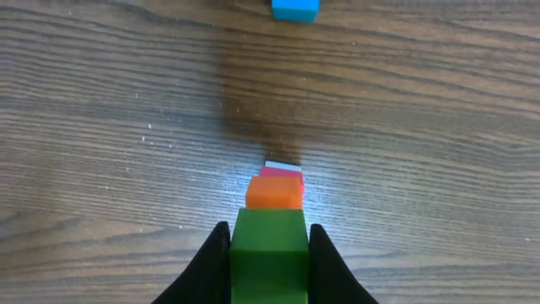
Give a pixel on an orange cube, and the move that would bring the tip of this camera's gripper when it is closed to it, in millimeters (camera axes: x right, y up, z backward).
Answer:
(274,193), offset (2, 14, -17)

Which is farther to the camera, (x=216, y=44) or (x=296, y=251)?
(x=216, y=44)

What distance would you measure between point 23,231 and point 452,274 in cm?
34.4

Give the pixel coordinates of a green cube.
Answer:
(269,252)

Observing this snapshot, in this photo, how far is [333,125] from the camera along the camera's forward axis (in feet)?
0.625

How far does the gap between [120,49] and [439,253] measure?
0.274m

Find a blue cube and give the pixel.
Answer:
[294, 8]

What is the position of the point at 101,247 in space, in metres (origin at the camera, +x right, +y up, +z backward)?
(-0.136, -0.076, -0.223)

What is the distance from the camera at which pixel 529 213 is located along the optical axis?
198 mm

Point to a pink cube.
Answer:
(278, 172)

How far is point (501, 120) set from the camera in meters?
0.184

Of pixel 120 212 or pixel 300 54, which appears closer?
pixel 300 54

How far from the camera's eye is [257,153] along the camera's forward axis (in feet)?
0.650

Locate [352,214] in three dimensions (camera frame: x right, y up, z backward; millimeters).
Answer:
(62, -45, -205)

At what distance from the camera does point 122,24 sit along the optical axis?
0.600 ft

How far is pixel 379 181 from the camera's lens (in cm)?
19.8

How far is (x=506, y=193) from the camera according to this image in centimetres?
19.5

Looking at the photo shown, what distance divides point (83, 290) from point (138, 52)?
20.4 cm

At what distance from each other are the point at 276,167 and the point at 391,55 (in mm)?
105

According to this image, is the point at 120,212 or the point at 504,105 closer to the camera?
the point at 504,105

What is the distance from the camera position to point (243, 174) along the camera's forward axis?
0.202m
